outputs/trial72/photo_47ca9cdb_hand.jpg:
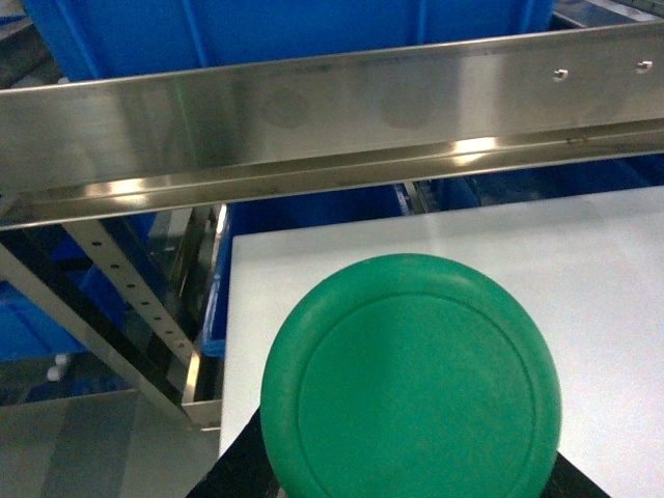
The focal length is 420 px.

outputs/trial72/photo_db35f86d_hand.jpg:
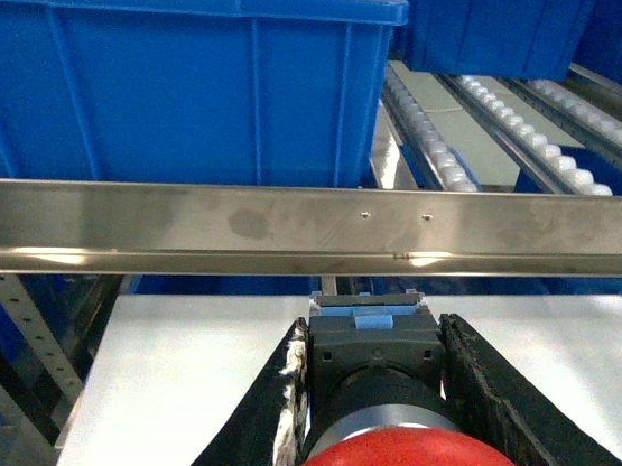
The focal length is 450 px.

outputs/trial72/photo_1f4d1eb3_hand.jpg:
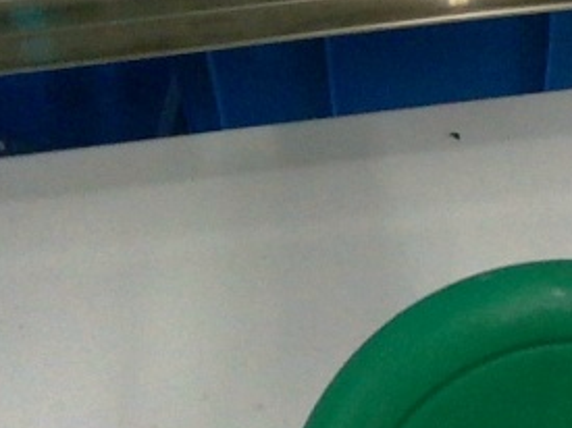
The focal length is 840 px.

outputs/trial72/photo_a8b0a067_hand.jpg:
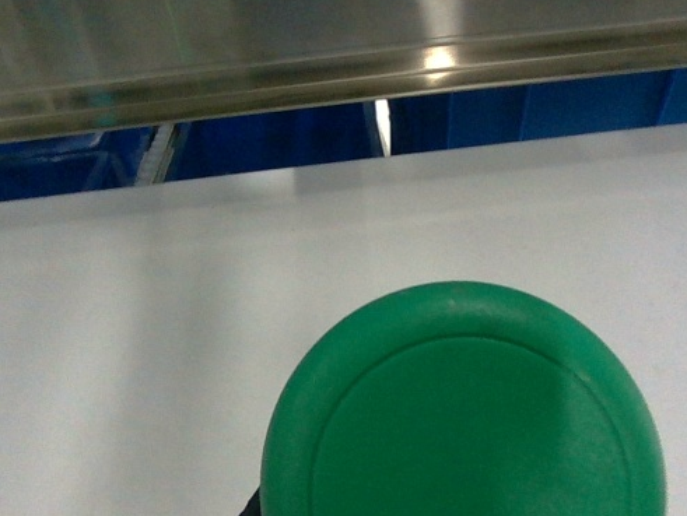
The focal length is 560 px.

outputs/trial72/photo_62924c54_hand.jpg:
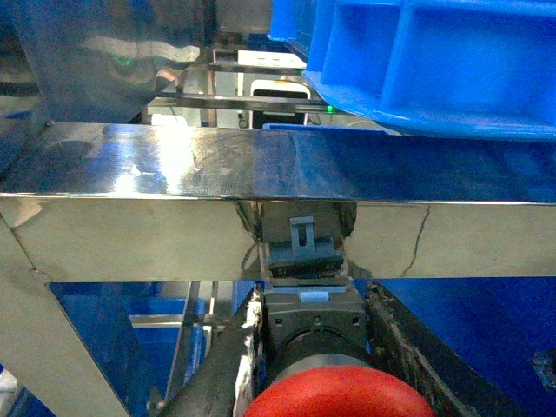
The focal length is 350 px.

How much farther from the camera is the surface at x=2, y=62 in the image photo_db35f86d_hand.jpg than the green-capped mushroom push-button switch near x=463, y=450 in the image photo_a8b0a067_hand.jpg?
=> 269 mm.
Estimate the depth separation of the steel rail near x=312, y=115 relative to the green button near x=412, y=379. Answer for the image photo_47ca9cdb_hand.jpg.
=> 199 mm.
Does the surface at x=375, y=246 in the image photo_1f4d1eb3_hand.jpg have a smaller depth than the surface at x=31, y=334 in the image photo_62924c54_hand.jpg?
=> No.
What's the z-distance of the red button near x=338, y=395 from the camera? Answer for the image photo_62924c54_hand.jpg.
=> 61 mm.
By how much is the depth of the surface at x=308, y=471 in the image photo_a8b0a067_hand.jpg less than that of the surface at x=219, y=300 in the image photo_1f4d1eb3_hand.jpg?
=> 317 mm.
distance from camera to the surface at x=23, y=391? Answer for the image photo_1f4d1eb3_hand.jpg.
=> 364 mm.
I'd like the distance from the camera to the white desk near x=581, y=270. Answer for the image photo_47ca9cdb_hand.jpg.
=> 365 mm.
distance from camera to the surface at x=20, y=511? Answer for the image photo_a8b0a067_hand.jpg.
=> 302 mm.
